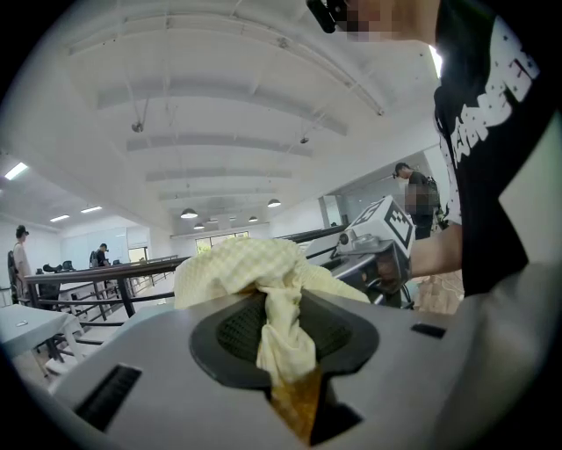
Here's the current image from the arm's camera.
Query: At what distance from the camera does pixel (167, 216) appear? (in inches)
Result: 202.4 inches
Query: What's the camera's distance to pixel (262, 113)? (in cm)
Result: 247.3 centimeters
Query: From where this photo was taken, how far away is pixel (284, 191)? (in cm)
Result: 669.1 centimeters
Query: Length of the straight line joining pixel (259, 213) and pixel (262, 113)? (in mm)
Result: 4810 millimeters
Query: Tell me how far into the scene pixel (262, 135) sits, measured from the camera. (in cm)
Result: 326.0 centimeters
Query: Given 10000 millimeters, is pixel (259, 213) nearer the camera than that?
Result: yep
